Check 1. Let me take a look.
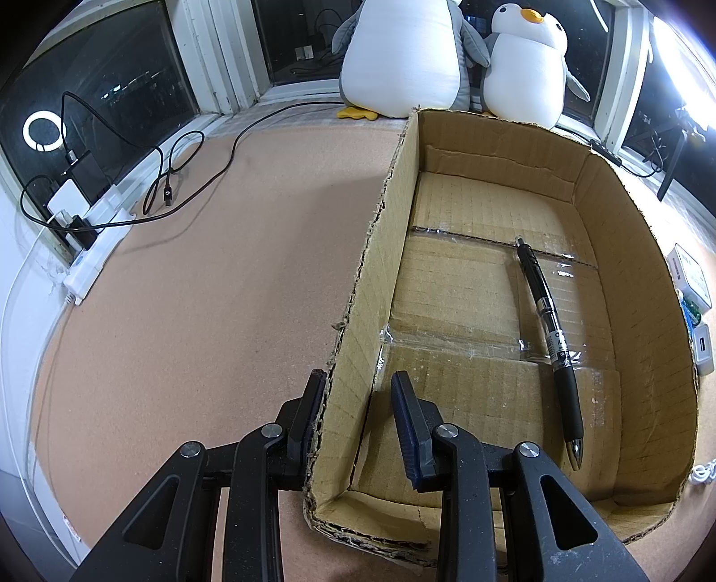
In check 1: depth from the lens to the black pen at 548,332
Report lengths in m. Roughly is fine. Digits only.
0.12
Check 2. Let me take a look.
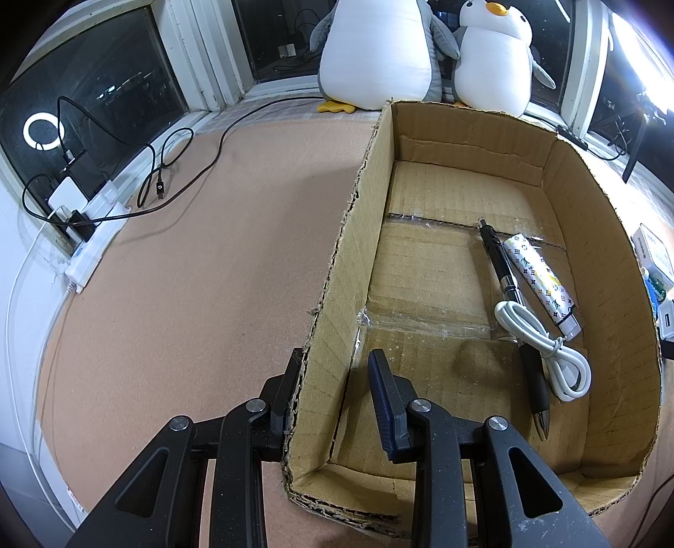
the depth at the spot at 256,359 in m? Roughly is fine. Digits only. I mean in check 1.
0.15
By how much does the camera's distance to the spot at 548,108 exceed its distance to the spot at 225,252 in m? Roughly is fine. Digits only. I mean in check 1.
0.03
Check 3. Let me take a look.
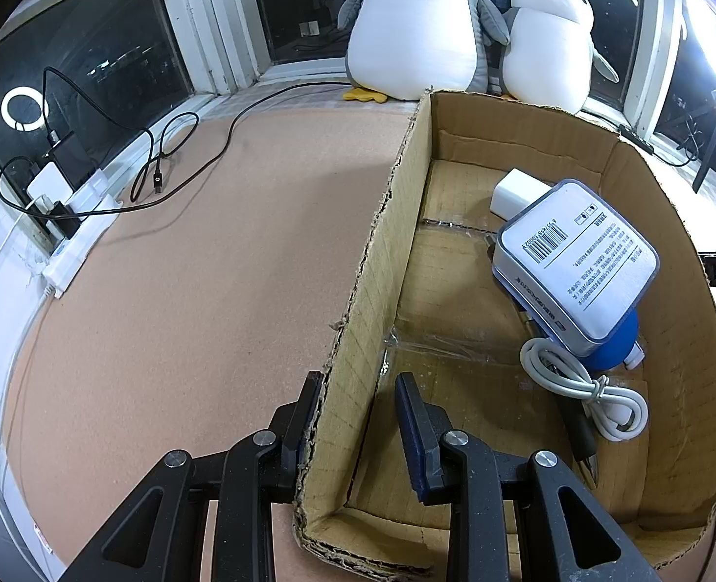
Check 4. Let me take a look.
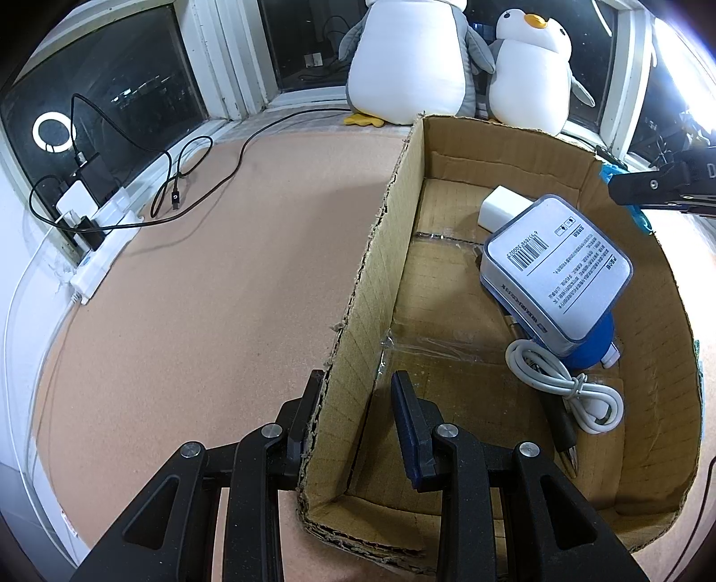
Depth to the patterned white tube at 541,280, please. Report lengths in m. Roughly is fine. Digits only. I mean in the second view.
0.13
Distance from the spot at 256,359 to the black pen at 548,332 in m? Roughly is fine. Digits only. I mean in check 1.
0.17
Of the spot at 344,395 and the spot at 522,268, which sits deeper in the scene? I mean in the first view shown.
spot at 522,268
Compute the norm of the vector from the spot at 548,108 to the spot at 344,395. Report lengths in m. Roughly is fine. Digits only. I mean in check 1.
0.41
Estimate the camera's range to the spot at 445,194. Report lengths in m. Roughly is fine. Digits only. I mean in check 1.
0.20
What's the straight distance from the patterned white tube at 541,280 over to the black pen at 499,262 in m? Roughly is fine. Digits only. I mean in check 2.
0.03
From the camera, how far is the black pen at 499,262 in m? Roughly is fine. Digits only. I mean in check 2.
0.14
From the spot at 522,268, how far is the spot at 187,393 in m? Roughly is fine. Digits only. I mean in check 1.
0.23
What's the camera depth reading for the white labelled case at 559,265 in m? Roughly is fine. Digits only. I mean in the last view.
0.10
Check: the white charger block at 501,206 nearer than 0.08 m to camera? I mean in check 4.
No
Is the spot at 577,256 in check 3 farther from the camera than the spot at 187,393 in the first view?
No
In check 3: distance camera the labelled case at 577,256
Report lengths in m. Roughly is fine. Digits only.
0.11
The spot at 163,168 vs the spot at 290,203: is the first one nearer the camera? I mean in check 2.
No
